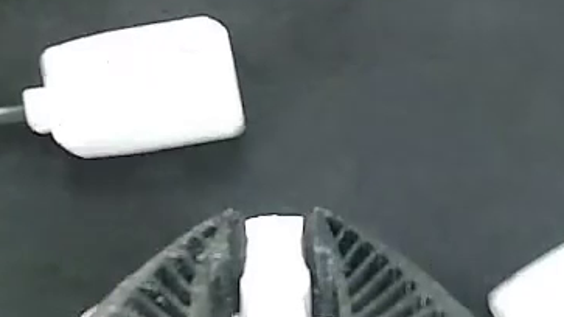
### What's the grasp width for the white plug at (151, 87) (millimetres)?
I'd put it at 33 millimetres.

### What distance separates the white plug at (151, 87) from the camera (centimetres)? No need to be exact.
The camera is 19 centimetres from the white plug at (151, 87).

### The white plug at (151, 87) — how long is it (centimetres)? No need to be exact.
Maybe 6 centimetres.

